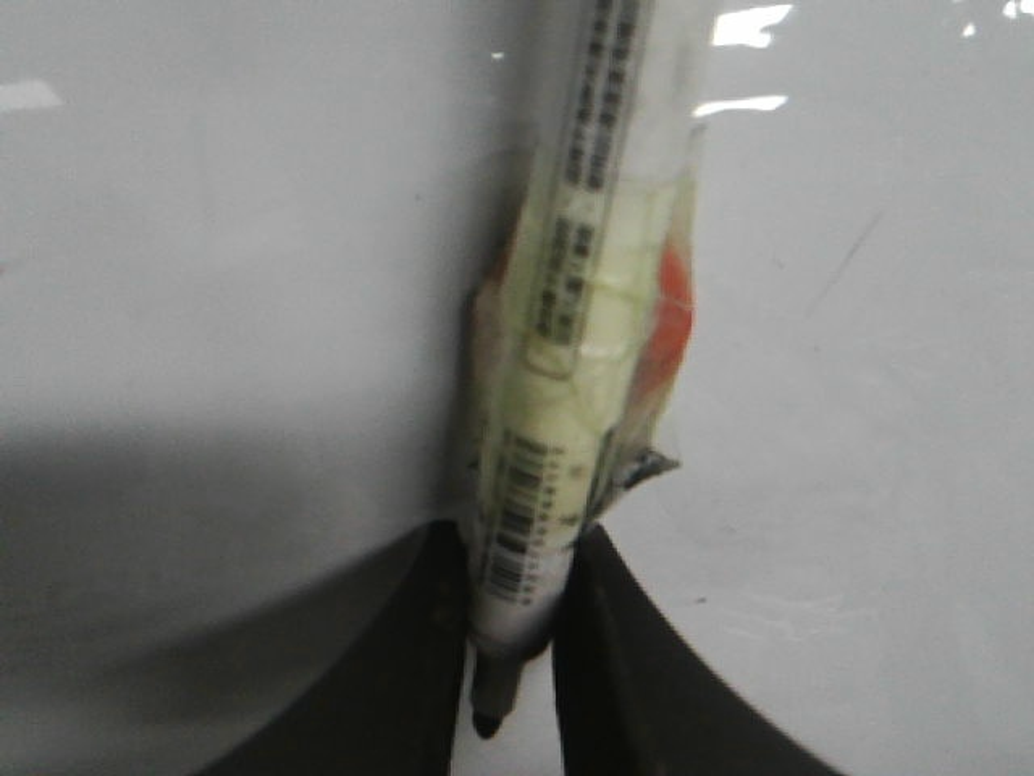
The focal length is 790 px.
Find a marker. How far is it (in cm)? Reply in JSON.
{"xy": [584, 316], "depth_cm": 8.2}
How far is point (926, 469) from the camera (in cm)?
13.3
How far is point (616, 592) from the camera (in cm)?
9.3
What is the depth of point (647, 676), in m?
0.08
